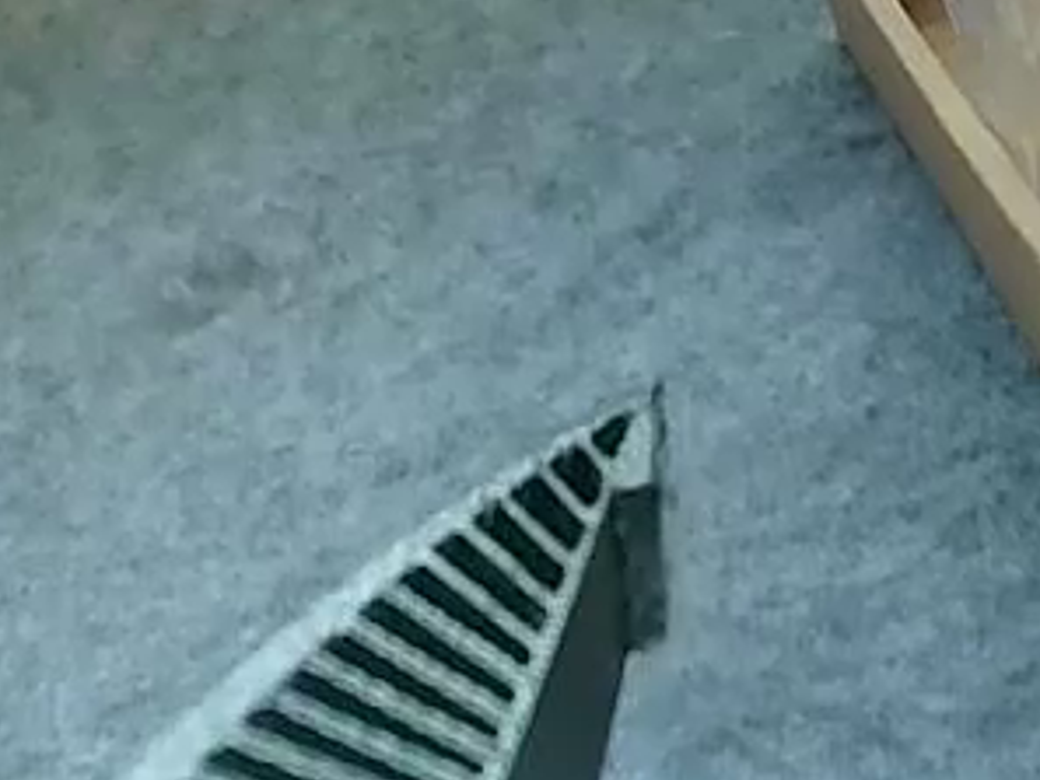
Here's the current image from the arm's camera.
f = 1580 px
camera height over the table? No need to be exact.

about 221 mm

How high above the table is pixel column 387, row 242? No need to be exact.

about 0 mm

